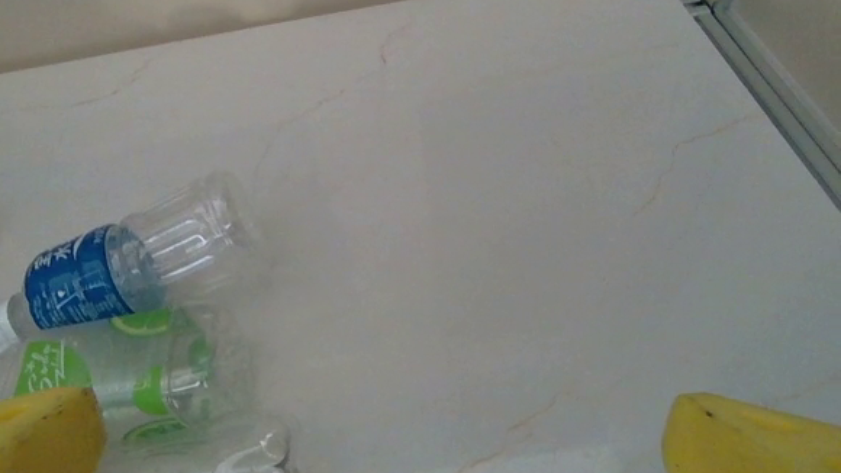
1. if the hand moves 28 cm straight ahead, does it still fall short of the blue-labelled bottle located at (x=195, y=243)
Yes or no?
no
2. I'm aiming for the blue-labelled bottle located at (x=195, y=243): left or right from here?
Relative to the end effector, the blue-labelled bottle located at (x=195, y=243) falls on the left.
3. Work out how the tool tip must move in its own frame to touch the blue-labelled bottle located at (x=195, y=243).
The hand-frame displacement from the fingertips to the blue-labelled bottle located at (x=195, y=243) is 9.6 cm to the left, 7.4 cm down and 18.8 cm forward.
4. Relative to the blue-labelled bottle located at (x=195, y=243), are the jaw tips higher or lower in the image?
The jaw tips are lower in the image.
